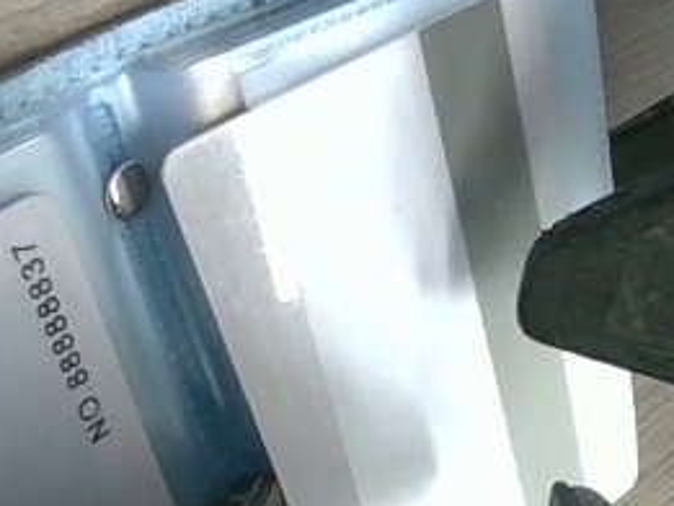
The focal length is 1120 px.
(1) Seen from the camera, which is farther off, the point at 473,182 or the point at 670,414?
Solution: The point at 670,414
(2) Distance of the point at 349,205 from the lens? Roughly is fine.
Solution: Approx. 6 inches
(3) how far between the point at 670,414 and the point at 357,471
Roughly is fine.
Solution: Approx. 4 inches
